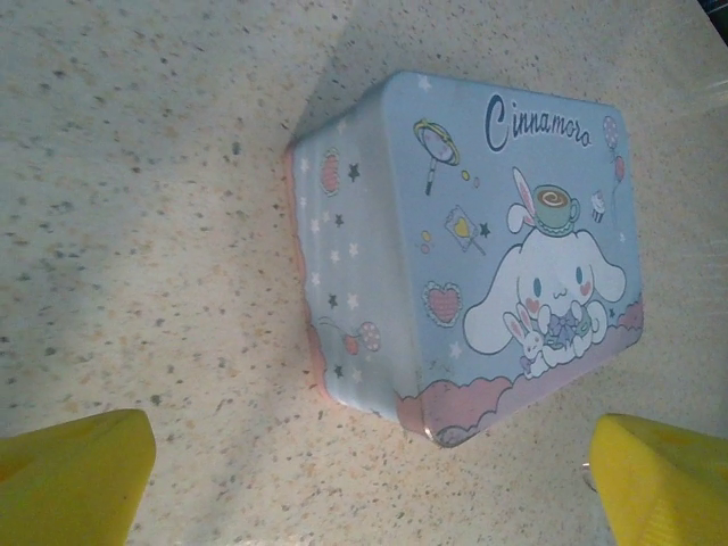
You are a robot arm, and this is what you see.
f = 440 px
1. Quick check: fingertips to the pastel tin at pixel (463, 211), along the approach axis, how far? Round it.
8cm forward.
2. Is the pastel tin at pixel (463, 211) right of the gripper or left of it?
Right, I think.
